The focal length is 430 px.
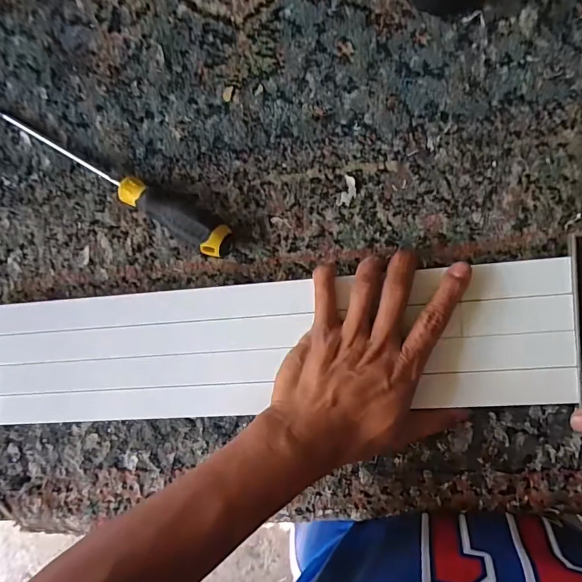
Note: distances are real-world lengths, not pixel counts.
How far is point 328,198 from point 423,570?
0.882 ft

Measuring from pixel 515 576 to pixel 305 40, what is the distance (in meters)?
0.40

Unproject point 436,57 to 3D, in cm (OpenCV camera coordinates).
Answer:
(11.1, -17.3, 33.1)

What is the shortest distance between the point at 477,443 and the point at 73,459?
34.7 centimetres

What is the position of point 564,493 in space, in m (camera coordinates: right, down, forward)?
(0.204, 0.151, 0.291)

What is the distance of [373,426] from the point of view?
27.2 cm

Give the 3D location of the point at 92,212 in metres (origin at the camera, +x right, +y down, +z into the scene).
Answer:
(-0.168, -0.065, 0.396)

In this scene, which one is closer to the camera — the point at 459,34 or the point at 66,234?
the point at 459,34

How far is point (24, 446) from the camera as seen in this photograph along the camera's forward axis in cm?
40.2

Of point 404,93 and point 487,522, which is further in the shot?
point 404,93

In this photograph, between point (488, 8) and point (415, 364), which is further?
point (488, 8)

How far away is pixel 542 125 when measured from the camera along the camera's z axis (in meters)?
0.31

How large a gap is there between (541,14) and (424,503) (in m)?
0.37

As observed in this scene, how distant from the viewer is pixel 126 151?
1.277 feet

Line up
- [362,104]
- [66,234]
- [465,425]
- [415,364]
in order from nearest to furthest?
[415,364], [465,425], [362,104], [66,234]

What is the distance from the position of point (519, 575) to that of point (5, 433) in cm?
43.4

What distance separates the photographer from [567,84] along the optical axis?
0.31 meters

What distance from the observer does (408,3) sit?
337mm

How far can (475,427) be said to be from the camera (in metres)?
0.31

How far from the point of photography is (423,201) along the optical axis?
329 millimetres

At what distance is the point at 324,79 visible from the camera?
13.84 inches

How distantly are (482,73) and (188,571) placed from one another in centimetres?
38.8

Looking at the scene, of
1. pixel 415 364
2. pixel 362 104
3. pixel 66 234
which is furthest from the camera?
pixel 66 234
